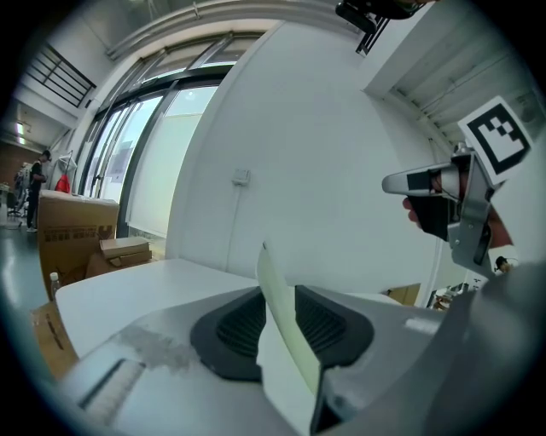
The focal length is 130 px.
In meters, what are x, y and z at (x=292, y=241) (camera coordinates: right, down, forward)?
(0.081, 0.104, 0.668)

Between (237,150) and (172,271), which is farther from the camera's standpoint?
(237,150)

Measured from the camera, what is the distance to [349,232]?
2.276 ft

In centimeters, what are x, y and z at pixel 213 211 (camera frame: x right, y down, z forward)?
(-33.3, -5.3, 64.0)

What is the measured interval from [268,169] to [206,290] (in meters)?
0.637

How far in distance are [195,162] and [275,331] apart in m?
0.853

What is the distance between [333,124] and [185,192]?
3.306 feet

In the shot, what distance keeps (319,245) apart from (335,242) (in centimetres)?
10.0

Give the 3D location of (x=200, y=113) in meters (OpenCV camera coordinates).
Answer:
(-0.776, -1.097, 0.960)

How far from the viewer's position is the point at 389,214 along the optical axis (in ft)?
2.376

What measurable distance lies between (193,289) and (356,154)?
1.119 metres

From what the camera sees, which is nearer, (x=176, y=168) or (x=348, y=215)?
(x=348, y=215)

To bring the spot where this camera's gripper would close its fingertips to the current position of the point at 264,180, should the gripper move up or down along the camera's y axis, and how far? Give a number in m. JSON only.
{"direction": "up", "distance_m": 0.276}

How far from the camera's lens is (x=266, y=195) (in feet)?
2.182

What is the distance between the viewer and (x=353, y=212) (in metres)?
0.699

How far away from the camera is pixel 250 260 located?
0.649 meters

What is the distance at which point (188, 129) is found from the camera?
0.951 meters

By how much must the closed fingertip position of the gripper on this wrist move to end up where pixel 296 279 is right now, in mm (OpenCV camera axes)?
(99, 263, 550)

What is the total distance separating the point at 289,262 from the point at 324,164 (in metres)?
0.591

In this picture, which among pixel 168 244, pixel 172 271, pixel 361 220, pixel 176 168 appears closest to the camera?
pixel 172 271

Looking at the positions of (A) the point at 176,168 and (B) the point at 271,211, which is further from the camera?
(A) the point at 176,168

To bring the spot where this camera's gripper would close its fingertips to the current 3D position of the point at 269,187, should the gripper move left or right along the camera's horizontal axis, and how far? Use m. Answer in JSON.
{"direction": "left", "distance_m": 0.048}

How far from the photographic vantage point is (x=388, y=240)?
28.33 inches

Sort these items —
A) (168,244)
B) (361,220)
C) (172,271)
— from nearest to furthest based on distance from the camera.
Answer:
(172,271) → (168,244) → (361,220)

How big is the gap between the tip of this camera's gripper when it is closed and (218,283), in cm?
49.4

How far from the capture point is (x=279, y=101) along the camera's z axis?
676mm

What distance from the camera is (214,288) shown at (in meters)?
0.438
